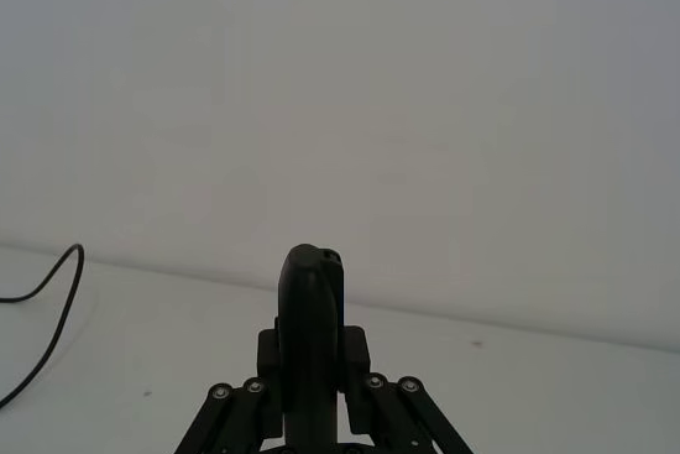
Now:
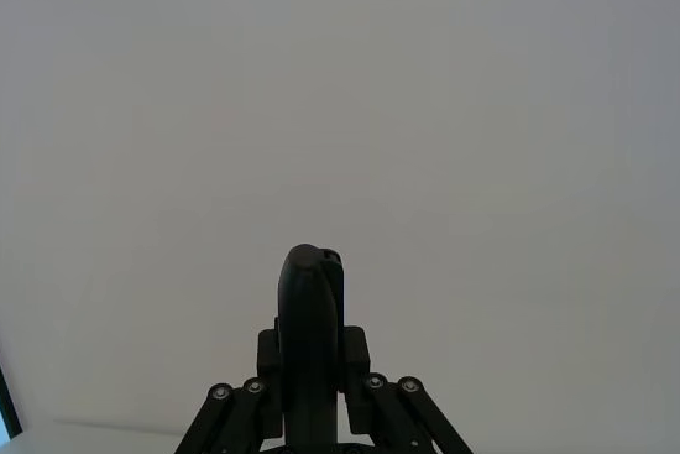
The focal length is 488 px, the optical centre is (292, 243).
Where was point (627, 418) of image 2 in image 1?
[455, 268]
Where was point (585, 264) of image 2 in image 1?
[460, 116]
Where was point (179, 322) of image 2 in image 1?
[25, 117]
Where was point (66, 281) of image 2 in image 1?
out of view
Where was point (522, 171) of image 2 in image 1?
[428, 3]
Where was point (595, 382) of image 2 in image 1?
[438, 233]
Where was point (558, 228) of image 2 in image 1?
[446, 74]
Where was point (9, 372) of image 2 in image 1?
out of view
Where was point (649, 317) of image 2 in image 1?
[499, 178]
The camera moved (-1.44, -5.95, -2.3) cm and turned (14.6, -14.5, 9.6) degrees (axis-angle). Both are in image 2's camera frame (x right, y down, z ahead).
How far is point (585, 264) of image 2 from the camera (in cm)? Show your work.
Match in image 1: (460, 116)
Lens distortion: small
With the camera's turn undone = (460, 116) rotated by (-14.6, 14.5, -9.6) degrees = (587, 197)
Parallax in y = 197 − 264 = -67 px
Pixels from centre = 197 − 243 = -46 px
Depth = (focal length × move down − pixels from centre × move ahead) ÷ parallax = (488 × (-5.95) − (-46) × (-2.3)) ÷ (-67) = (-2903.6 − 105.8) ÷ (-67) = -3009.4 ÷ (-67) = 44.9 cm
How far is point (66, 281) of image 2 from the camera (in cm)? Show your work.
Match in image 1: out of view, so can't triangulate
Estimated depth ≈ 73.7 cm
